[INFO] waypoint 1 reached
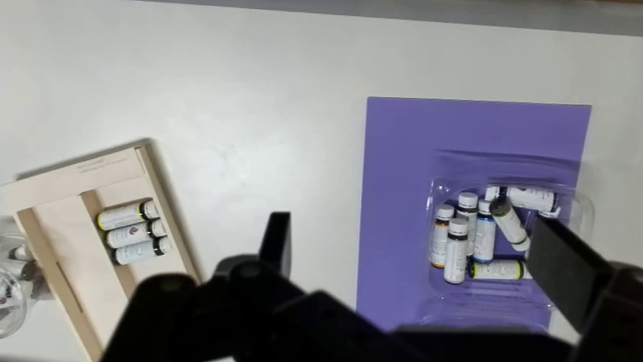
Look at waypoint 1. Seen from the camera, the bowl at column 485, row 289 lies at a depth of 57.9 cm.
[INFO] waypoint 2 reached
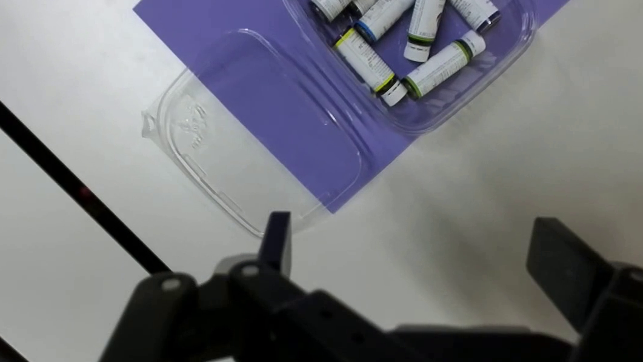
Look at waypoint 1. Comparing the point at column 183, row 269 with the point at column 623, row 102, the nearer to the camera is the point at column 623, row 102.
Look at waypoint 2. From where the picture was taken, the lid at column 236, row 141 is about 42.1 cm away.
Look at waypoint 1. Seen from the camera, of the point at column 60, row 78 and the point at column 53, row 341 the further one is the point at column 53, row 341.
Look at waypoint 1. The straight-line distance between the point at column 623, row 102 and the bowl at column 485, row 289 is 27.9 cm.
